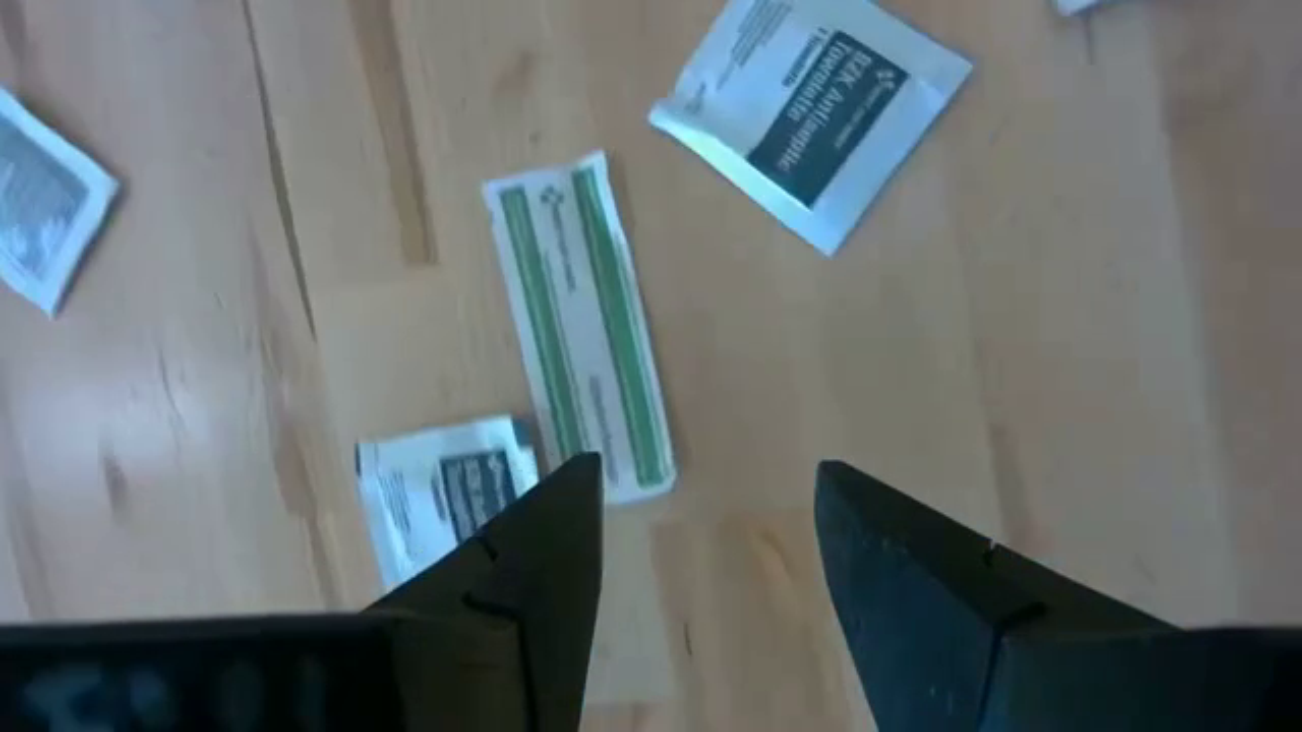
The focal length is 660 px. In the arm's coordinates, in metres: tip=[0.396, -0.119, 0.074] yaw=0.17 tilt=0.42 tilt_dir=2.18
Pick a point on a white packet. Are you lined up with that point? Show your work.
White packet: pixel (816, 88)
Where the gripper would land: (741, 452)
Offset right in the picture ≈ 0.019 m
Offset up in the picture ≈ 0.087 m
Picture right, in the arm's axes = (cos(yaw), sin(yaw)) = (cos(0.17), sin(0.17)) = (0.986, 0.169)
Picture up, in the arm's axes = (-sin(yaw), cos(yaw)) = (-0.169, 0.986)
Move = offset right · picture right + offset up · picture up = 0.019 · (0.986, 0.169) + 0.087 · (-0.169, 0.986) = (0.004, 0.089) m
Target = tip + move = (0.396, -0.119) + (0.004, 0.089) = (0.400, -0.030) m
Length of the move = √(0.004² + 0.089²) = 0.089 m
Lined up (within 0.02 m)? 0.089 ≥ 0.02, so no
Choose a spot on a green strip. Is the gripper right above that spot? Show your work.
Green strip: pixel (607, 273)
Where the gripper would land: (741, 452)
Offset right in the picture ≈ -0.034 m
Offset up in the picture ≈ 0.046 m
Picture right, in the arm's axes = (cos(yaw), sin(yaw)) = (cos(0.17), sin(0.17)) = (0.986, 0.169)
Picture up, in the arm's axes = (-sin(yaw), cos(yaw)) = (-0.169, 0.986)
Move = offset right · picture right + offset up · picture up = -0.034 · (0.986, 0.169) + 0.046 · (-0.169, 0.986) = (-0.041, 0.040) m
Target = tip + move = (0.396, -0.119) + (-0.041, 0.040) = (0.355, -0.079) m
Length of the move = √((-0.041)² + 0.040²) = 0.057 m
Lined up (within 0.02 m)? 0.057 ≥ 0.02, so no
